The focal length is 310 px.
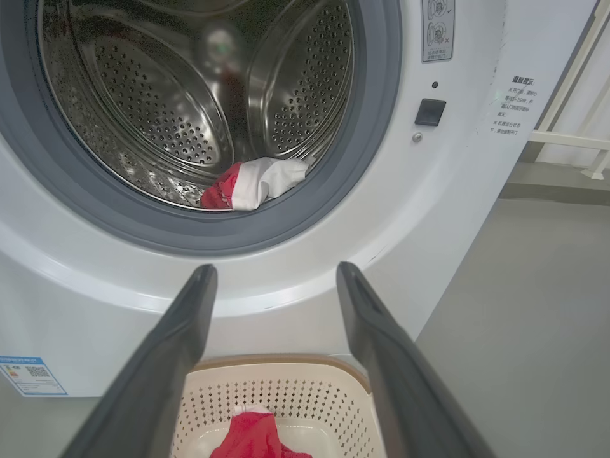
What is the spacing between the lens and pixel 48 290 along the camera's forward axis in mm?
308

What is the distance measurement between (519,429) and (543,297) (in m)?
0.439

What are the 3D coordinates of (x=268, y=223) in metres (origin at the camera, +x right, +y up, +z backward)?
(-0.040, 0.005, -0.340)

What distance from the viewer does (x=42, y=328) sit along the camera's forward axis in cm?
33.9

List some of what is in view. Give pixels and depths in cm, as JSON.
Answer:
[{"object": "steel drum", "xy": [154, 114], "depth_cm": 59.2}]

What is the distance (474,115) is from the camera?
28.2 cm

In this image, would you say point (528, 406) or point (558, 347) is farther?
point (558, 347)

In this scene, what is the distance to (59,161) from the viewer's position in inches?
10.51

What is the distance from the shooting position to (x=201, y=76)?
54.9 centimetres

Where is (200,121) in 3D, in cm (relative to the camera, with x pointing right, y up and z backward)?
(-20.5, 21.0, -60.1)

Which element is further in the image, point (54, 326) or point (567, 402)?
point (567, 402)

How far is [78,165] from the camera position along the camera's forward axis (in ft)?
0.984

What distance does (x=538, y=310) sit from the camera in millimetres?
808

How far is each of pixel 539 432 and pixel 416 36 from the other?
669 mm

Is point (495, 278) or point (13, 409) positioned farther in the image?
point (495, 278)

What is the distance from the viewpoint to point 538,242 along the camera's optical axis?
1.101m

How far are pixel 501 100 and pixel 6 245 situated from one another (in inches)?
18.80

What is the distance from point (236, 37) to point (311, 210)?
378 mm
